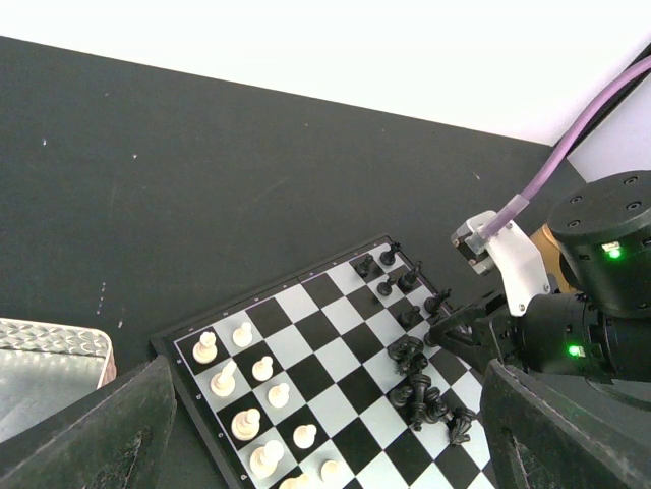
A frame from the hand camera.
Of the two, point (174,368) and point (255,317), the farther is point (255,317).
Of point (99,337) and point (473,279), the one nearer the lens is point (99,337).
The estimated depth of point (177,423) from the camera is 0.287 metres.
